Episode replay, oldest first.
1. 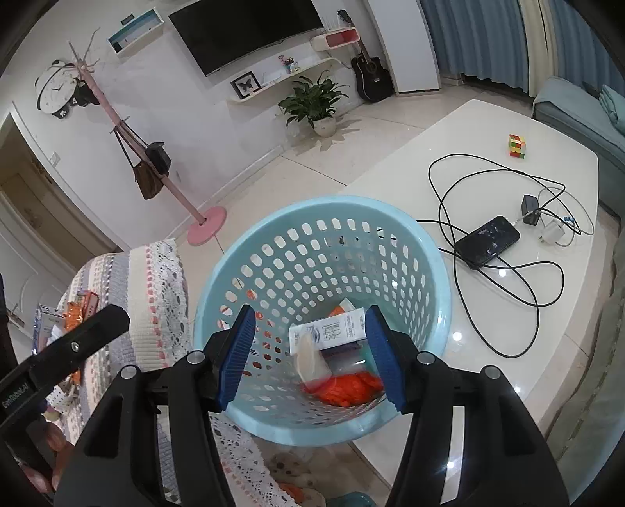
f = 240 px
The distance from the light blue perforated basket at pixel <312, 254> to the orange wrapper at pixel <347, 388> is 20 cm.
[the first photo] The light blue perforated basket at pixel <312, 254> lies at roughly 35 cm from the camera.
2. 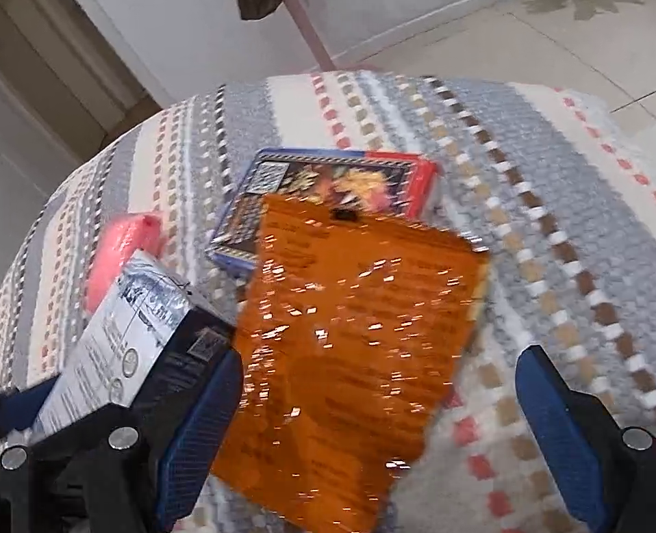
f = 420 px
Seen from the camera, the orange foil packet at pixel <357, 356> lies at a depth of 13 cm.
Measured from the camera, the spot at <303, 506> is 12 cm away.
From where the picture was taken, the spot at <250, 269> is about 17 cm away.
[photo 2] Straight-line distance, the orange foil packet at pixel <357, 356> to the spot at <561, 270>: 7 cm.
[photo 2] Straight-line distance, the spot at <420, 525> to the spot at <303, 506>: 4 cm.
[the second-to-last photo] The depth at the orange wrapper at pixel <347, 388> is 29 cm.
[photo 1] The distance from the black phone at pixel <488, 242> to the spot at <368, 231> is 33 cm.
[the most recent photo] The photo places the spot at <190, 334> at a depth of 14 cm.
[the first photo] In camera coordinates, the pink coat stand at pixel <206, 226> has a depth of 159 cm.
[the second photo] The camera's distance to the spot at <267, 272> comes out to 15 cm.
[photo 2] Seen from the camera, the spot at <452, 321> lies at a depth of 12 cm.
